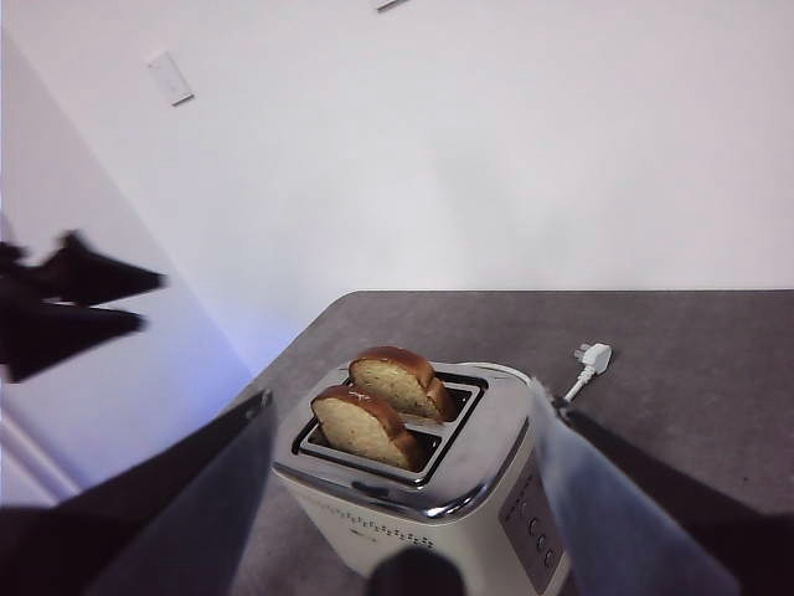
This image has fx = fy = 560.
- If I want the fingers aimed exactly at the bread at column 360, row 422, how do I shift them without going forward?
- 38mm left; 194mm down.
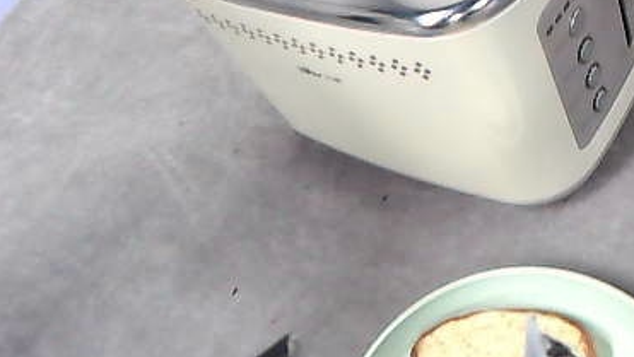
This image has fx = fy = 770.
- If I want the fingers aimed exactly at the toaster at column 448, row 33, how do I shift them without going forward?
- 14mm right; 22mm up.
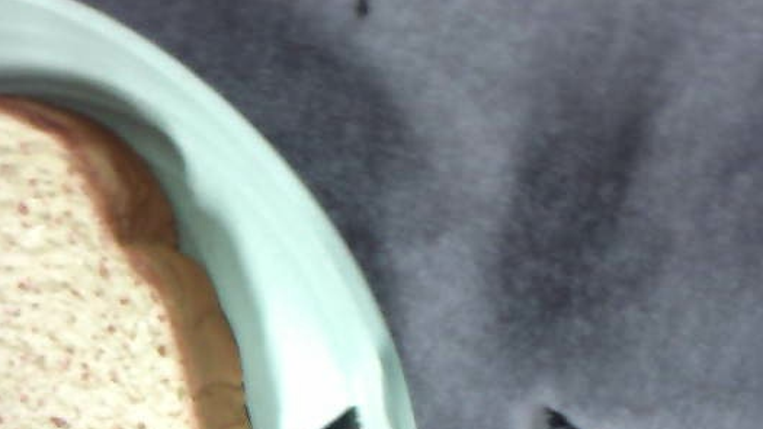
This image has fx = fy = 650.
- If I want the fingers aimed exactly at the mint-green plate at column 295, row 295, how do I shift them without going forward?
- 33mm left; 22mm up.
